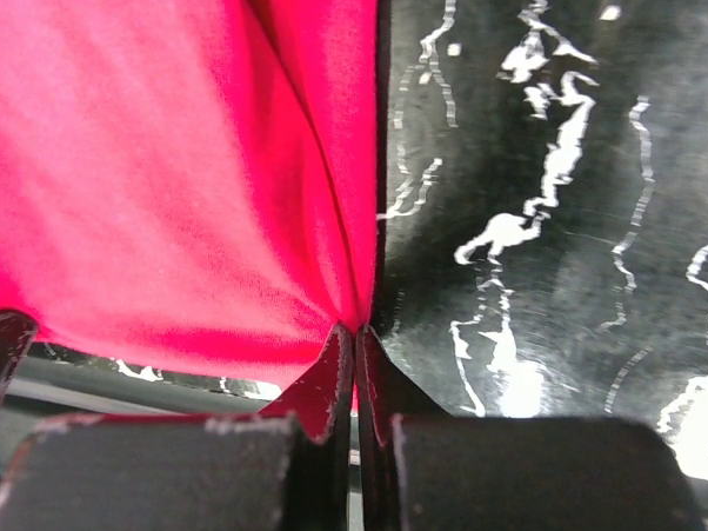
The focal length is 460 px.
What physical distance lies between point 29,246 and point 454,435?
18.5 centimetres

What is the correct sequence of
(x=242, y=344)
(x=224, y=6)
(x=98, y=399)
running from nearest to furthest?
(x=224, y=6), (x=242, y=344), (x=98, y=399)

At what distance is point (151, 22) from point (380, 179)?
0.07m

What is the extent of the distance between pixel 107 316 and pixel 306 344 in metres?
0.08

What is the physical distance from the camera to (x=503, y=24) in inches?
3.93

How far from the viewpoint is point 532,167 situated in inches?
4.40

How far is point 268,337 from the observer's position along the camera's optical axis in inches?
6.22

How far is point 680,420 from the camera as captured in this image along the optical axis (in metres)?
0.13

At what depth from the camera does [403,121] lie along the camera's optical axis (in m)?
0.12

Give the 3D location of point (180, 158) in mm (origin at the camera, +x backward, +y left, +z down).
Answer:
(-134, 50, -31)

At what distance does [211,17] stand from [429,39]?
0.175ft

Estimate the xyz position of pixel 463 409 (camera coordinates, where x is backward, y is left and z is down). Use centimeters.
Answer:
(-15.4, -3.7, 4.9)

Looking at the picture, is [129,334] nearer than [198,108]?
No

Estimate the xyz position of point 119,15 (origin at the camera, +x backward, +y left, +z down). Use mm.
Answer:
(-119, 60, -64)

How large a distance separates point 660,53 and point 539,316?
0.07 metres

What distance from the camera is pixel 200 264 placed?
150 mm

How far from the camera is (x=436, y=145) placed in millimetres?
116

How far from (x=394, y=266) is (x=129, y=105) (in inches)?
3.47

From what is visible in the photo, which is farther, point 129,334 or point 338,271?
point 129,334

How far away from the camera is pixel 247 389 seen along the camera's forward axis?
0.18 meters

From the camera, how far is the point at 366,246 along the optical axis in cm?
13.5

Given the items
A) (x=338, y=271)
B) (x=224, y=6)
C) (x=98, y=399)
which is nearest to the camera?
(x=224, y=6)
